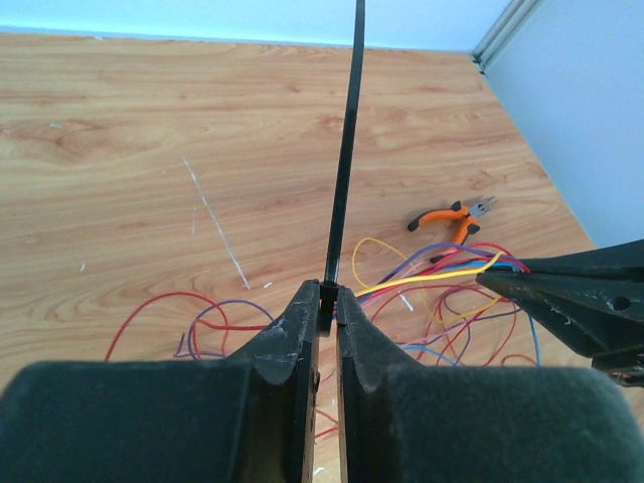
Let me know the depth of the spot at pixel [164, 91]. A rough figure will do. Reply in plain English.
It's about 46cm away.
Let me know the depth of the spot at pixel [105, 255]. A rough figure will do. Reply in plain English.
It's about 35cm away.
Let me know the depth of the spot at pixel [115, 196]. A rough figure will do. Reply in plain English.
It's about 38cm away.
